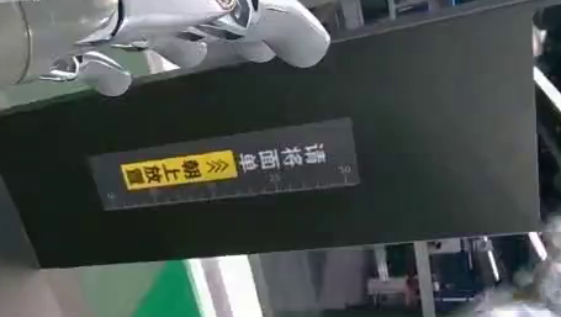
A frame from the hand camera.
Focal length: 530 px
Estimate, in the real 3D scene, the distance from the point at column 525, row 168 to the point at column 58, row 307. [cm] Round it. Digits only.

41

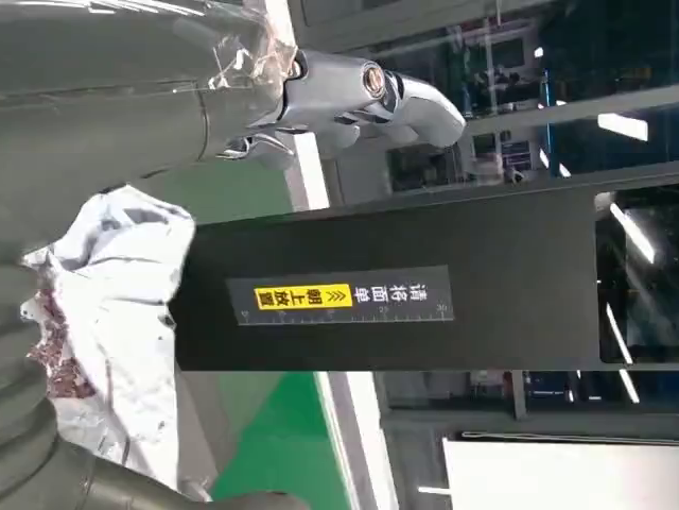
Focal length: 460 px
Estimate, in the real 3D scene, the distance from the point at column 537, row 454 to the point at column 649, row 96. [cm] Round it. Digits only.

203

